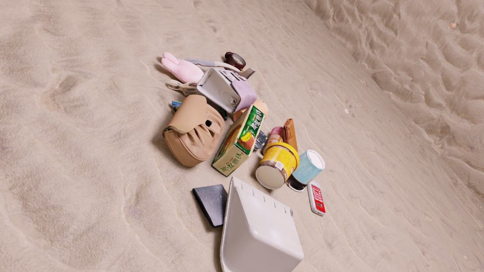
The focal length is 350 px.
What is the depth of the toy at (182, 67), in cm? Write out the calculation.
Opposite edges: (162, 54), (201, 77)
Real span ≈ 15.3 cm
Span in pixels = √((201 - 162)² + (77 - 54)²) = 45 px
Distance = focal length × real span / span in pixels = 350 × 15.3 / 45 = 119.0 cm
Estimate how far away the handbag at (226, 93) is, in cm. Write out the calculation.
Opposite edges: (205, 72), (251, 104)
Real span ≈ 17.8 cm
Span in pixels = √((251 - 205)² + (104 - 72)²) = 56 px
Distance = focal length × real span / span in pixels = 350 × 17.8 / 56 = 111.2 cm
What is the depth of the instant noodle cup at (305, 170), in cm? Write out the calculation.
Opposite edges: (319, 154), (288, 186)
Real span ≈ 15.0 cm
Span in pixels = √((319 - 288)² + (186 - 154)²) = 45 px
Distance = focal length × real span / span in pixels = 350 × 15.0 / 45 = 116.7 cm
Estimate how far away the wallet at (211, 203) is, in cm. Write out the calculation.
Opposite edges: (201, 186), (222, 225)
Real span ≈ 11.2 cm
Span in pixels = √((222 - 201)² + (225 - 186)²) = 44 px
Distance = focal length × real span / span in pixels = 350 × 11.2 / 44 = 89.1 cm
